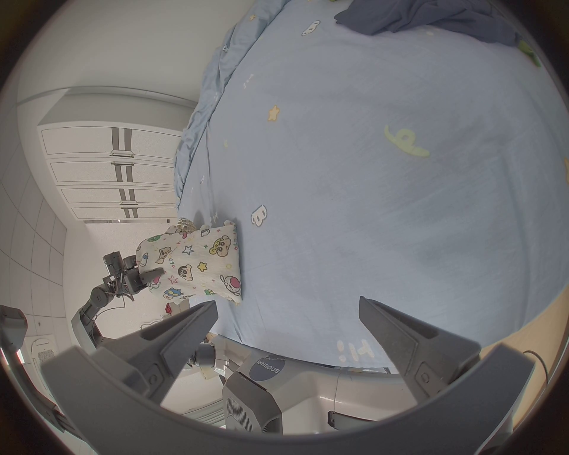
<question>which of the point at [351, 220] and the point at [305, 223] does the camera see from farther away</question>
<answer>the point at [305, 223]</answer>
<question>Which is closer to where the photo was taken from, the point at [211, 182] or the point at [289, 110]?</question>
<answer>the point at [289, 110]</answer>
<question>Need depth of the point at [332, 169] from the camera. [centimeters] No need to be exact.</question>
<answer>17 centimeters</answer>
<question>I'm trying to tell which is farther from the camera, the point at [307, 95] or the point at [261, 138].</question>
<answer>the point at [261, 138]</answer>
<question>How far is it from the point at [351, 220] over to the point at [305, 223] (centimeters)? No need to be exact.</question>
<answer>6 centimeters</answer>
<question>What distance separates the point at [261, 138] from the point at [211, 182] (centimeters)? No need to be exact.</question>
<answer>29 centimeters</answer>
